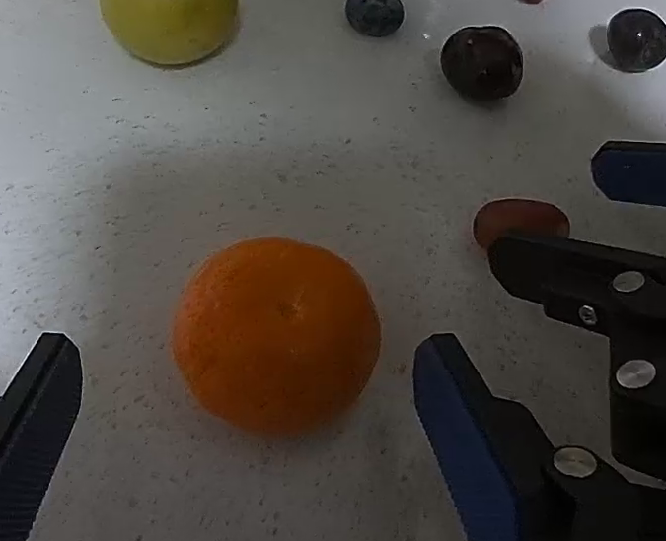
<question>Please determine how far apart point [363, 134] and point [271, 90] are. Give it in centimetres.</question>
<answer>3.6 cm</answer>
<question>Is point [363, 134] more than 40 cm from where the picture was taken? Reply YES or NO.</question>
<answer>NO</answer>
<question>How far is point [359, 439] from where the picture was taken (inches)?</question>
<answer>5.8 in</answer>
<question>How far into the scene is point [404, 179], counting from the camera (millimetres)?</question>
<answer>188 mm</answer>
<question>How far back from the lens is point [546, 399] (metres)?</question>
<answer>0.155 m</answer>
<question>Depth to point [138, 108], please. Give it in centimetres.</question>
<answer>19.3 cm</answer>
